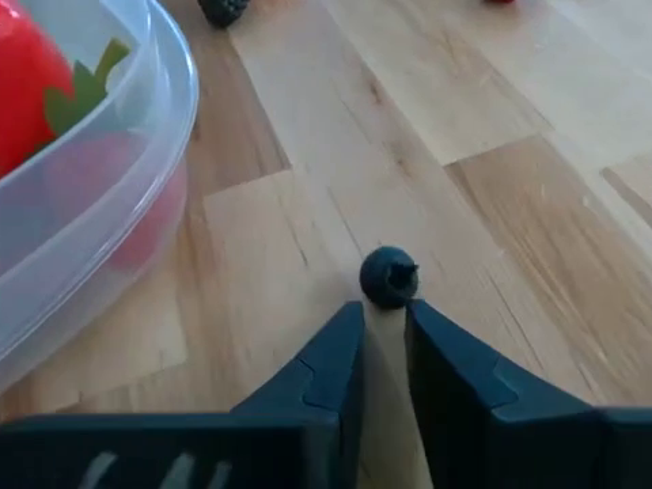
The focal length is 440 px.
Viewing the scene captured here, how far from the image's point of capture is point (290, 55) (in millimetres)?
169

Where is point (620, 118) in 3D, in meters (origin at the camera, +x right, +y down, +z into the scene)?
(0.098, -0.042, 0.142)

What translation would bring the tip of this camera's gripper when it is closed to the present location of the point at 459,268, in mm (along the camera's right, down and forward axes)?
(20, -13, 7)

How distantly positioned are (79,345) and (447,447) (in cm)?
8.9

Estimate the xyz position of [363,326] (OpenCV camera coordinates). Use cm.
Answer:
(0.8, 1.7, 9.2)

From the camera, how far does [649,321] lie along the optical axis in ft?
0.341

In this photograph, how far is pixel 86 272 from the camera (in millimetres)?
84

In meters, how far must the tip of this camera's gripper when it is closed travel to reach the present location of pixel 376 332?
0.004

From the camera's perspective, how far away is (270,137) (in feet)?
0.477

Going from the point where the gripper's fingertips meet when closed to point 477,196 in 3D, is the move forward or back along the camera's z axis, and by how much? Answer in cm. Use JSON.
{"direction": "forward", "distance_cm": 1.9}

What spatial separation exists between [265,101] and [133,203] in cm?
8.3

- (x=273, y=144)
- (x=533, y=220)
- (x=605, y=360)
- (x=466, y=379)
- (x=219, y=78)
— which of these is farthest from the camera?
(x=219, y=78)

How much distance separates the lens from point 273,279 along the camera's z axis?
117 millimetres

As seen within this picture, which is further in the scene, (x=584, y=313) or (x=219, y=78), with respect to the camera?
(x=219, y=78)

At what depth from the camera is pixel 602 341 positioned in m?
0.102

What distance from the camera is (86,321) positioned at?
0.112m

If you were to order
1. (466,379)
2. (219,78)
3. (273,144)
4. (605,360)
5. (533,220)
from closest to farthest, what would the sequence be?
1. (466,379)
2. (605,360)
3. (533,220)
4. (273,144)
5. (219,78)

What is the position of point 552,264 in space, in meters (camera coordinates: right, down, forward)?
(0.060, 0.005, 0.114)

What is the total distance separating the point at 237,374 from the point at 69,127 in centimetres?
7.2

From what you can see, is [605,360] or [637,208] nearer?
[605,360]

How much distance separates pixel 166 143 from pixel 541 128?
11.6 cm

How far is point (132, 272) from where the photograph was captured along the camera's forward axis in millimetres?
116

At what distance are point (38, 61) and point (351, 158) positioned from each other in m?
0.083

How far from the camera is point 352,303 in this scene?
105 millimetres

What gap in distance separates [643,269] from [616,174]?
33mm

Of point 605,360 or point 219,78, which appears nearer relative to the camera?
point 605,360

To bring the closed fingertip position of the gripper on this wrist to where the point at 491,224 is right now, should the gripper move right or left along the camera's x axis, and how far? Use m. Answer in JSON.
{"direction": "right", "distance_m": 0.031}
